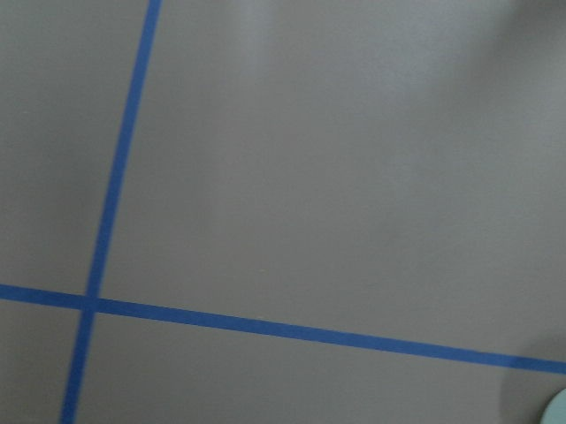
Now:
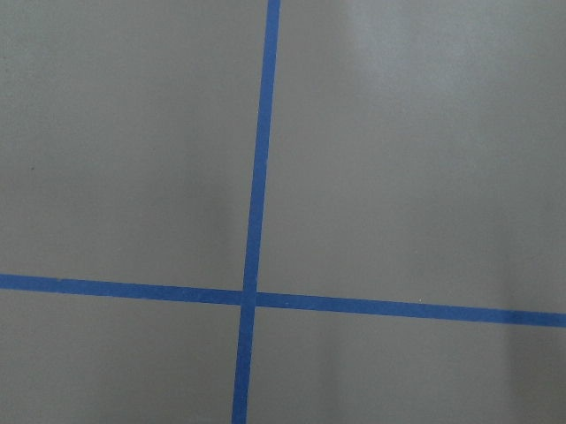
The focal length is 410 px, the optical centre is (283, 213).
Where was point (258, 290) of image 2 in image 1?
[100, 296]
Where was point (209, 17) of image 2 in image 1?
[84, 22]
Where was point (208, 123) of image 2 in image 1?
[70, 127]
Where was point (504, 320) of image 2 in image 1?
[339, 341]
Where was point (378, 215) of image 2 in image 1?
[230, 231]
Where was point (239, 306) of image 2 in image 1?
[79, 311]
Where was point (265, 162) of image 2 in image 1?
[124, 170]
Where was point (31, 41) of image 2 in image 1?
out of view
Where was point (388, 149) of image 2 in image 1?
[248, 169]
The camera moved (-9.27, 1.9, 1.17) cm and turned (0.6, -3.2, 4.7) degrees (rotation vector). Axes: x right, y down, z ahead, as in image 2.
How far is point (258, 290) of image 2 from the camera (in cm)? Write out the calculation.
In image 1: (100, 296)
Lens distortion: small
With the camera's turn undone = (100, 296) rotated by (-0.6, 3.2, -4.7) degrees = (134, 312)
Disparity in x = 134 - 258 = -124 px
Pixels from centre = 134 - 283 = -149 px
Depth = (focal length * move right - pixels from centre * move ahead) / disparity = (410 * (-9.27) - (-149) * 1.17) / (-124) = (-3800.7 - (-174.33)) / (-124) = -3626.37 / (-124) = 29.2 cm
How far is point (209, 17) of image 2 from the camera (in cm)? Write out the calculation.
In image 1: (84, 22)
Lens distortion: small
With the camera's turn undone = (84, 22) rotated by (-0.6, 3.2, -4.7) degrees = (98, 48)
Disparity in x = 98 - 209 = -111 px
Pixels from centre = 98 - 283 = -185 px
Depth = (focal length * move right - pixels from centre * move ahead) / disparity = (410 * (-9.27) - (-185) * 1.17) / (-111) = (-3800.7 - (-216.45)) / (-111) = -3584.25 / (-111) = 32.3 cm
